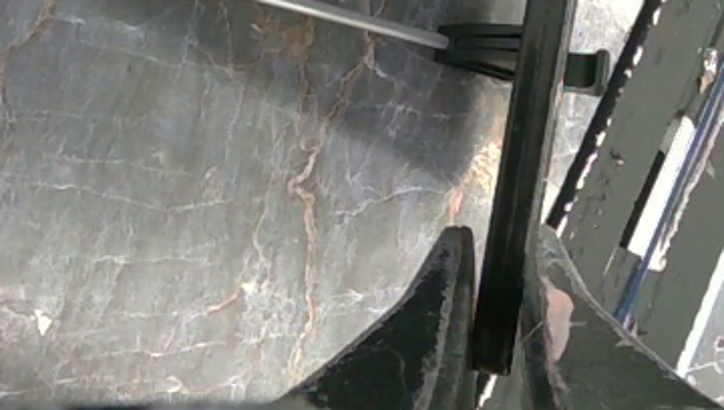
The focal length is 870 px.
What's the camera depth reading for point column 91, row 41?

about 241 mm

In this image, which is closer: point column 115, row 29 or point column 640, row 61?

point column 115, row 29

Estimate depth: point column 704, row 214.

about 407 mm

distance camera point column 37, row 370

about 251 mm

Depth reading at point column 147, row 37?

about 248 mm

